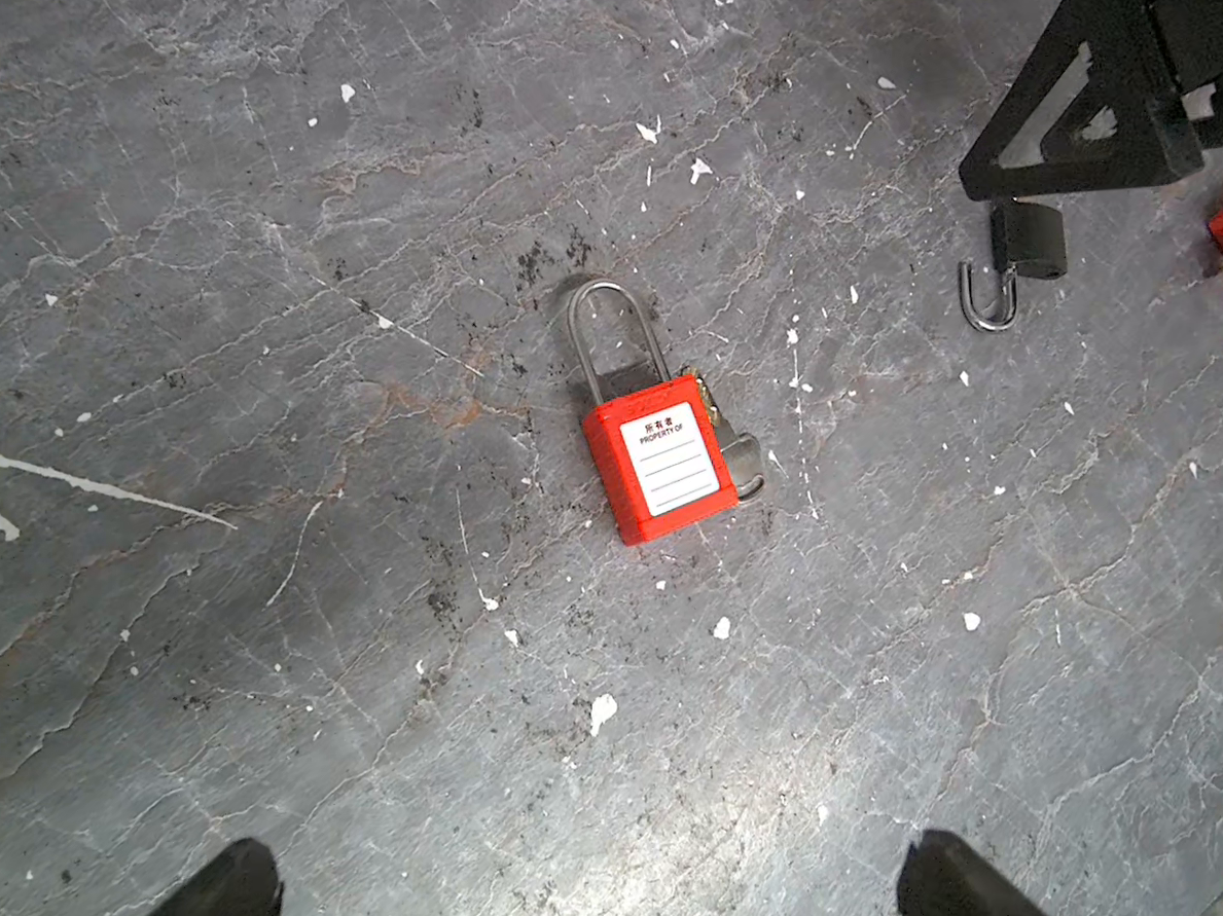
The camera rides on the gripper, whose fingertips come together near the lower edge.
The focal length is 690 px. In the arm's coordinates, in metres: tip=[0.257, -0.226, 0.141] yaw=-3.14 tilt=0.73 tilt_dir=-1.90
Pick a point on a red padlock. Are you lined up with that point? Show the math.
Red padlock: at (666, 468)
Where the gripper would land if lowered straight down: (466, 758)
Error right in the picture: about 0.060 m
Error up in the picture: about 0.086 m
Picture right, in the arm's axes = (cos(yaw), sin(yaw)) = (cos(-3.14), sin(-3.14)) = (-1.000, -0.002)
Picture up, in the arm's axes = (-sin(yaw), cos(yaw)) = (0.002, -1.000)
Move = error right * picture right + error up * picture up = 0.060 * (-1.000, -0.002) + 0.086 * (0.002, -1.000) = (-0.060, -0.086) m
Target = tip + move = (0.257, -0.226) + (-0.060, -0.086) = (0.197, -0.312) m
Distance to move = sqrt((-0.060)^2 + (-0.086)^2) = 0.105 m
Lined up (within 0.02 m)? 0.105 >= 0.02, so no
